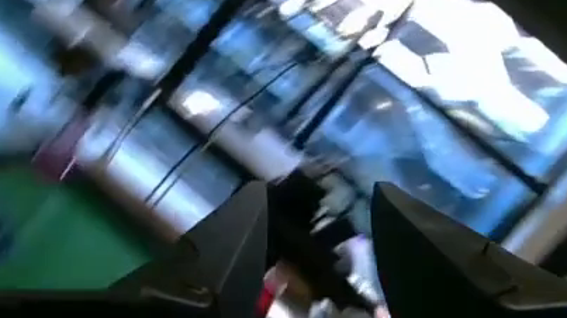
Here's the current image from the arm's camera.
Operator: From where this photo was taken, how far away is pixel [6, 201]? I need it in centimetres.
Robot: 56.8
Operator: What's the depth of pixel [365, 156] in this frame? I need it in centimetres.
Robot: 359.5
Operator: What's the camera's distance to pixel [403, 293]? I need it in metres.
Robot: 0.076
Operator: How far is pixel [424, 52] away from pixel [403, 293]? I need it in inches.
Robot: 143.1
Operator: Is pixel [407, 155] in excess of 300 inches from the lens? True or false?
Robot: false
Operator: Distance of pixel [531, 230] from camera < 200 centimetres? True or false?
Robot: false
